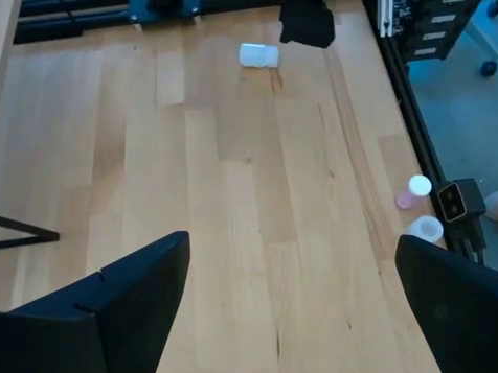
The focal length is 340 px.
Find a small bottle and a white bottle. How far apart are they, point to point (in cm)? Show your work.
Small bottle: at (420, 186), depth ≈ 40.3 cm
White bottle: at (258, 55), depth ≈ 54.2 cm
Offset across the image ≈ 28.8 cm
Depth offset = 54.2 - 40.3 = 13.9 cm
Distance = √(offset across the image² + depth offset²) = √(28.8² + 13.9²) = 32.0 cm
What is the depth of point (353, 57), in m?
0.563
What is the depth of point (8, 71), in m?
0.580
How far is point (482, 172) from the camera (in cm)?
135.1
